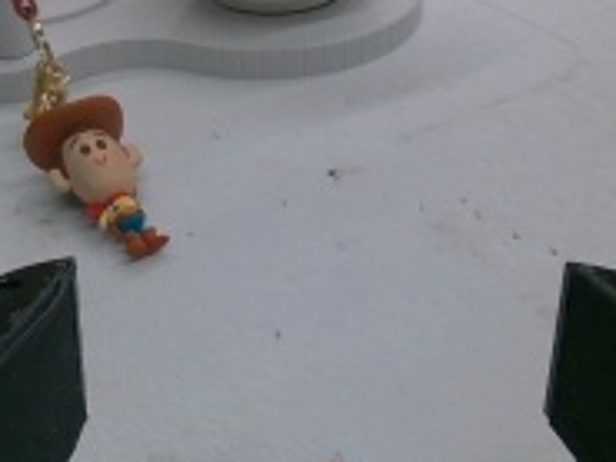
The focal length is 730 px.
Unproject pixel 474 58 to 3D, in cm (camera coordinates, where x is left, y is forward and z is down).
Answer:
(-8.2, 37.3, -8.5)

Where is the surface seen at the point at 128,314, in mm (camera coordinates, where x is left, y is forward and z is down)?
(60, 234, 28)

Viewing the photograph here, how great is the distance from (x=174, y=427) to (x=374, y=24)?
24.2 cm

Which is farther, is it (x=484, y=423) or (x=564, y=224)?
(x=564, y=224)

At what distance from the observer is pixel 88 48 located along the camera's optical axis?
1.155 ft

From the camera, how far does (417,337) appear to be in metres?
0.23

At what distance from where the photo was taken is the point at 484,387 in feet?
0.71

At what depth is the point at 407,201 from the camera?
0.28 metres

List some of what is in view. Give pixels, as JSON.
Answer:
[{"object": "cowboy figure keyring", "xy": [98, 167]}]

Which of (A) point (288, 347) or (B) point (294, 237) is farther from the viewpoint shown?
(B) point (294, 237)

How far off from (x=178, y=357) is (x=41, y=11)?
248 millimetres

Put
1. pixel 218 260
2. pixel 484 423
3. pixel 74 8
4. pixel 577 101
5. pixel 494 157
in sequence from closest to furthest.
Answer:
pixel 484 423, pixel 218 260, pixel 494 157, pixel 577 101, pixel 74 8

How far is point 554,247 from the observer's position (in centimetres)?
26.3

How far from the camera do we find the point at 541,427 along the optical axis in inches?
8.07

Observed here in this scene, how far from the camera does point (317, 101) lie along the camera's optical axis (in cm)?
33.9

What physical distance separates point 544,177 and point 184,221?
0.14 meters

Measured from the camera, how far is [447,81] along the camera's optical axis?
13.91 inches

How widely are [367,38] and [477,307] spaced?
173 mm
